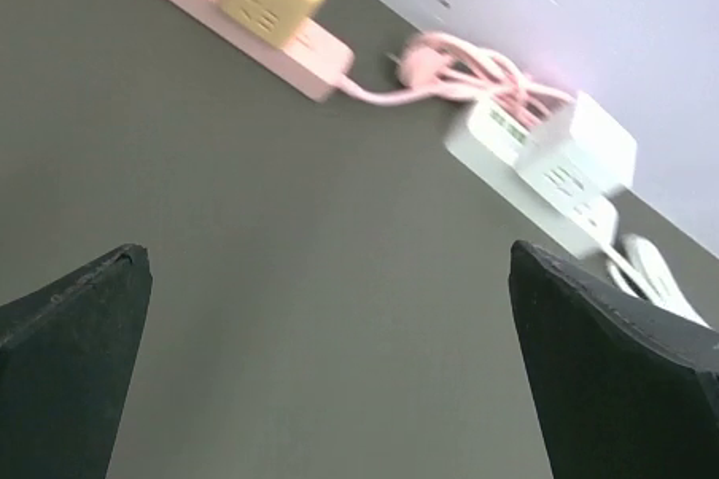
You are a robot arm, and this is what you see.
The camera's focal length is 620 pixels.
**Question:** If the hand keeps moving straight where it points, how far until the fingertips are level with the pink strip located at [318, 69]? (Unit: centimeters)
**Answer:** approx. 26.3 centimeters

